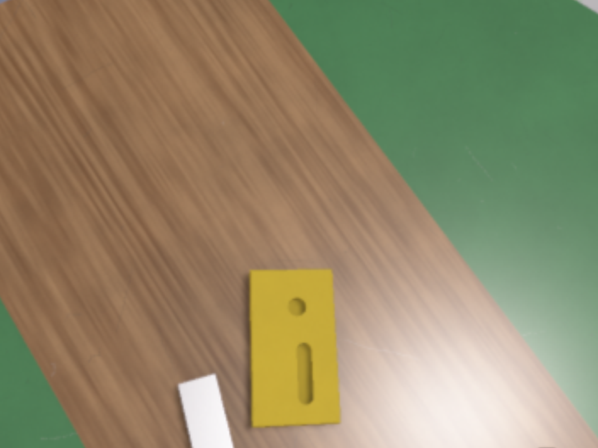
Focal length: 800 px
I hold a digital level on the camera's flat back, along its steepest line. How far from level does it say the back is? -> 19 deg
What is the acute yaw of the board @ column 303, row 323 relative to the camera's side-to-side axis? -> 88 deg
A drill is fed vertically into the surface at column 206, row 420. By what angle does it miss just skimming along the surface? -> 90 deg
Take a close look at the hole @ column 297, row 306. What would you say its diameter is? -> 1 cm
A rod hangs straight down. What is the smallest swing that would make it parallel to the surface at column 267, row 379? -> 90 deg
